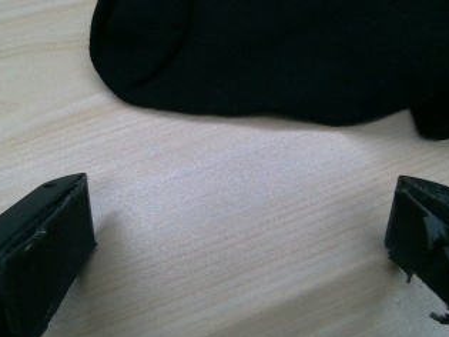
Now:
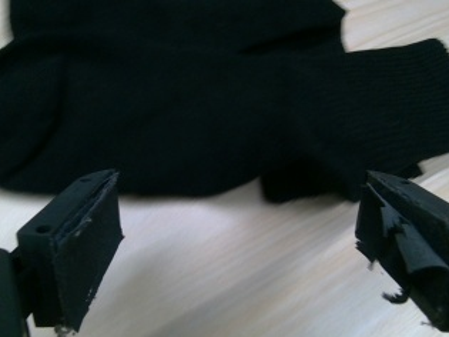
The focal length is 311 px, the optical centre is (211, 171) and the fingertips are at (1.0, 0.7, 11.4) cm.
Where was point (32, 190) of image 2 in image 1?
[155, 107]
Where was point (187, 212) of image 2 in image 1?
[324, 140]
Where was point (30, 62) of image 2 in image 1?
out of view
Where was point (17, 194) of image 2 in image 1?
[141, 110]
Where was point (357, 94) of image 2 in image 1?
out of view
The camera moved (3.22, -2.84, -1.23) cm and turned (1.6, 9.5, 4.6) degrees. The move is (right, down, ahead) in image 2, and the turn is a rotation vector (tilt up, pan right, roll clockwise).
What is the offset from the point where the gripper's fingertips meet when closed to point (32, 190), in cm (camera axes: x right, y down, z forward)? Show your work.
Same point in image 1: (155, 107)
Lens distortion: small
Corrected for the turn = (155, 107) rotated by (-1.6, -9.5, -4.6) degrees = (95, 120)
Shift in y = 120 - 190 = -70 px
Pixels from centre = 120 - 171 = -51 px
Depth = (focal length * move down - pixels from centre * move ahead) / shift = (311 * (-2.84) - (-51) * (-1.23)) / (-70) = (-883.24 - 62.73) / (-70) = -945.97 / (-70) = 13.5 cm
Right of the camera = (x - centre x) * depth / focal length = (32 - 211) * 13.5 / 311 = -7.8 cm
Down from the camera = (y - centre y) * depth / focal length = (190 - 171) * 13.5 / 311 = 0.8 cm
From the fingertips = (right, down, depth) - fingertips = (-7.8, 0.8, 13.5) - (1.0, 0.7, 11.4) = (-8.8, 0.1, 2.1) cm
Would closing now pinch that exact spot? no
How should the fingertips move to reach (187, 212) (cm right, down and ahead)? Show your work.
Same point in image 1: (324, 140)
Lens distortion: small
Corrected for the turn = (324, 140) rotated by (-1.6, -9.5, -4.6) degrees = (266, 143)
Shift in x = 266 - 187 = 79 px
Pixels from centre = 266 - 211 = 55 px
Depth = (focal length * move right - pixels from centre * move ahead) / shift = (311 * 3.22 - 55 * (-1.23)) / 79 = (1001.42 - (-67.65)) / 79 = 1069.07 / 79 = 13.5 cm
Right of the camera = (x - centre x) * depth / focal length = (187 - 211) * 13.5 / 311 = -1.0 cm
Down from the camera = (y - centre y) * depth / focal length = (212 - 171) * 13.5 / 311 = 1.8 cm
From the fingertips = (right, down, depth) - fingertips = (-1.0, 1.8, 13.5) - (1.0, 0.7, 11.4) = (-2.0, 1.1, 2.1) cm
Would closing now pinch that exact spot? no
